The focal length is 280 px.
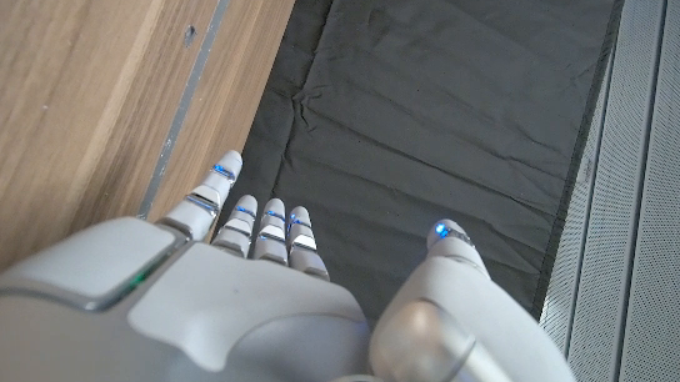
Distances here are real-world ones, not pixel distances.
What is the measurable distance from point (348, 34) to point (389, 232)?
458mm

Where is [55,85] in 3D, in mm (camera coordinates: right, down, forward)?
(-131, -45, 120)

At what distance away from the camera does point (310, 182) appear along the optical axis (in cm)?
62.9

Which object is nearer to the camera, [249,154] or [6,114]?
[6,114]

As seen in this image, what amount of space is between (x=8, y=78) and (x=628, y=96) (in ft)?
6.730

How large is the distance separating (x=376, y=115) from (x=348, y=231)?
27.3cm

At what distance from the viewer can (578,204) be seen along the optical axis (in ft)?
4.946

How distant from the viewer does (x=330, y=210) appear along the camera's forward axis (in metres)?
0.642

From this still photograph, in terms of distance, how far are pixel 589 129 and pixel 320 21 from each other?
2.590 feet

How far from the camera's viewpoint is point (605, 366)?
1213mm

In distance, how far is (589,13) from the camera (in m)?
0.808

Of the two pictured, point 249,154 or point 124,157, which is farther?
point 249,154

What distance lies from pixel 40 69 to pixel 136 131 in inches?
3.03

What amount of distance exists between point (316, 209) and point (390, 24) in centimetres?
46.7

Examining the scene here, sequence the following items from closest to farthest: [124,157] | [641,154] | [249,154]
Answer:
[124,157], [249,154], [641,154]

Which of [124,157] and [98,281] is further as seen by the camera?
[124,157]

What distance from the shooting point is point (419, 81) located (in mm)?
725

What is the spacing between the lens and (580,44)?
804mm

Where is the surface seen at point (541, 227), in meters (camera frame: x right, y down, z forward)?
(0.543, 0.092, 0.782)

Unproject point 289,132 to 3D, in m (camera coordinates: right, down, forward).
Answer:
(-0.116, -0.121, 0.619)

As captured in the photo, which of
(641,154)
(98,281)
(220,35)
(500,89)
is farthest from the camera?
(641,154)

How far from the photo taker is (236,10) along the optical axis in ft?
0.953

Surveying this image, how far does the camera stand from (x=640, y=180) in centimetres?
131.0
